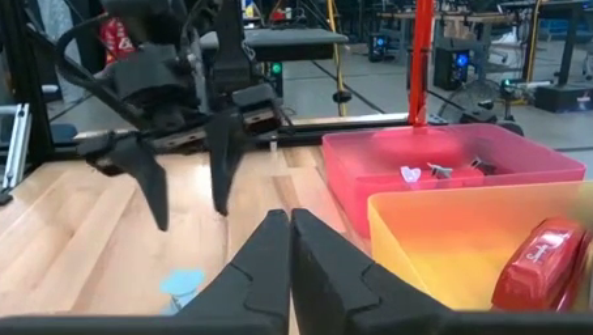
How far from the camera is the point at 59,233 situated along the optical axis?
0.481 meters

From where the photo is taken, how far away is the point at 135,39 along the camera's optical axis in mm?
357

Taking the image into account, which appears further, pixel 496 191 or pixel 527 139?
pixel 527 139

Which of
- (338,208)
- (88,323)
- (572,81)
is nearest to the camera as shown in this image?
(88,323)

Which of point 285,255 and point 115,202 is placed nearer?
point 285,255

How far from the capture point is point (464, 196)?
17.13 inches

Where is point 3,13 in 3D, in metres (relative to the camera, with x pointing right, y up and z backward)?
(-0.465, 0.244, -0.612)

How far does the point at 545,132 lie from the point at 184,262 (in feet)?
11.851

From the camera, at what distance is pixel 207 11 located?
411mm

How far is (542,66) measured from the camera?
460.7cm

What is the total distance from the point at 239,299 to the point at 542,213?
46.0 centimetres

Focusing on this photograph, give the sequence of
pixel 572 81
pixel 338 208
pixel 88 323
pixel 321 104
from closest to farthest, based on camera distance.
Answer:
pixel 88 323 < pixel 338 208 < pixel 321 104 < pixel 572 81

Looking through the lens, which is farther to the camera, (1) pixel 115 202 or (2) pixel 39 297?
(1) pixel 115 202

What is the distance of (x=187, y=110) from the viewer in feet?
1.180

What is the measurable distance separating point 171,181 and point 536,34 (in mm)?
4137

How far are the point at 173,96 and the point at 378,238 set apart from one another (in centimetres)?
21.8

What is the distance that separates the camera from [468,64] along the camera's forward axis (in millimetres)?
3995

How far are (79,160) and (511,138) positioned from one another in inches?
26.85

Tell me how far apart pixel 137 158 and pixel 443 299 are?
0.950 ft

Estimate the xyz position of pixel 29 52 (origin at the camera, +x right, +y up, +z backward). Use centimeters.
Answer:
(-44.2, 18.9, -64.5)

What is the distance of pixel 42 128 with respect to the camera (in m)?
0.691

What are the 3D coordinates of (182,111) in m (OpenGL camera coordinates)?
(-0.100, 0.048, -0.359)

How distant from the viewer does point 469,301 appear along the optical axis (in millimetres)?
379
